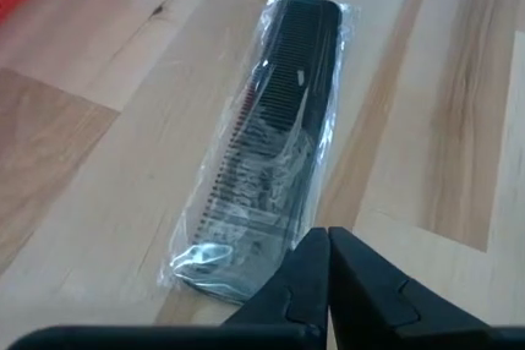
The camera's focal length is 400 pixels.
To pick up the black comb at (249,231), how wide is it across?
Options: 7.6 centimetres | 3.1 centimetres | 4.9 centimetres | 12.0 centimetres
3.1 centimetres
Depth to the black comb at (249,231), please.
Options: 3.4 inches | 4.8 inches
4.8 inches
